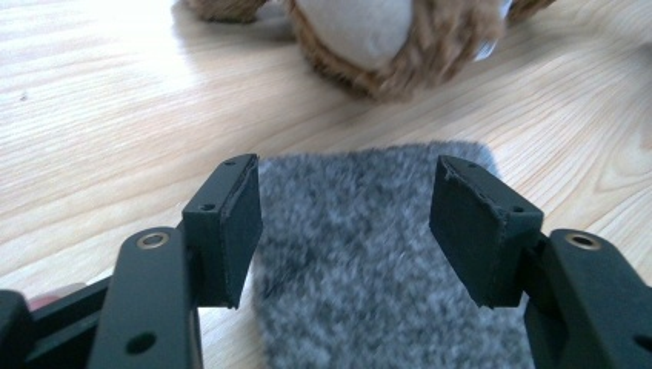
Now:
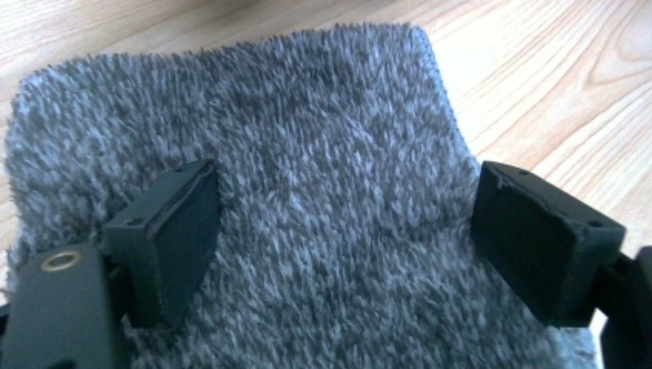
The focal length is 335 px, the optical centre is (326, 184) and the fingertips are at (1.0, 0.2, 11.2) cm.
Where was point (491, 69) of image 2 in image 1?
[528, 174]
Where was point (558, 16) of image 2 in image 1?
[571, 138]
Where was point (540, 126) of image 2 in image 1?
[565, 220]
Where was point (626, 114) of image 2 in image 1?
[625, 215]
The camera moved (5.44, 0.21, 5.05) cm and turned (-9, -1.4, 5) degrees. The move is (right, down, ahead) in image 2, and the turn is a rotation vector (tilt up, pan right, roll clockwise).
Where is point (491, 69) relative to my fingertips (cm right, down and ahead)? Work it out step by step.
Same point in image 1: (528, 174)
Lens distortion: small
Corrected for the turn = (528, 174) rotated by (9, 1.4, -5) degrees = (540, 101)
Parallax in x = 540 - 491 = 49 px
Pixels from centre = 540 - 326 = 214 px
Depth = (focal length · move right - pixels from centre · move ahead) / parallax = (335 · 5.44 - 214 · 5.05) / 49 = (1822.4 - 1080.7) / 49 = 741.7 / 49 = 15.1 cm
Right of the camera = (x - centre x) · depth / focal length = (491 - 326) · 15.1 / 335 = 7.4 cm
Down from the camera = (y - centre y) · depth / focal length = (69 - 184) · 15.1 / 335 = -5.2 cm
Offset = (right, down, depth) - fingertips = (7.4, -5.2, 15.1) - (1.0, 0.2, 11.2) = (6.4, -5.4, 3.9) cm
Between the fingers? no
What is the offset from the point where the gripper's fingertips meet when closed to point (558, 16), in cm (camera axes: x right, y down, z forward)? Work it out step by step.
Same point in image 1: (571, 138)
Lens distortion: small
Corrected for the turn = (571, 138) rotated by (9, 1.4, -5) degrees = (587, 58)
Parallax in y = 58 - 16 = 42 px
Pixels from centre = 58 - 184 = -126 px
Depth = (focal length · move down - pixels from centre · move ahead) / parallax = (335 · 0.21 - (-126) · 5.05) / 42 = (70.35 - (-636.3)) / 42 = 706.65 / 42 = 16.8 cm
Right of the camera ≈ 11.8 cm
Down from the camera ≈ -8.6 cm
Offset = (right, down, depth) - fingertips = (11.8, -8.6, 16.8) - (1.0, 0.2, 11.2) = (10.8, -8.8, 5.6) cm
Between the fingers? no
